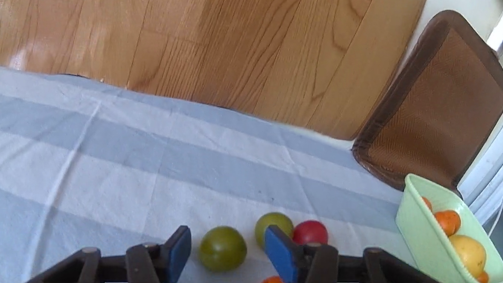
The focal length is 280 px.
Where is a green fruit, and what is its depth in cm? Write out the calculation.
Location: (222, 248)
Edges: (198, 249), (247, 249)
Apparent size = 247 - 198 = 49 px
True size ≈ 2.9 cm
Depth = focal length × true size / apparent size = 280 × 2.9 / 49 = 16.6 cm
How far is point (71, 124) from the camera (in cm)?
22.2
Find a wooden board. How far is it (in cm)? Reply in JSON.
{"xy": [189, 7], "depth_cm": 28.7}
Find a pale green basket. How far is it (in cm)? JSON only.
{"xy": [413, 210], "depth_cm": 25.6}
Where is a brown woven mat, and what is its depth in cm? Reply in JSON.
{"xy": [439, 99], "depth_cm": 36.5}
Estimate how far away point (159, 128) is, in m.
0.271
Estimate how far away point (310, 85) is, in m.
0.366
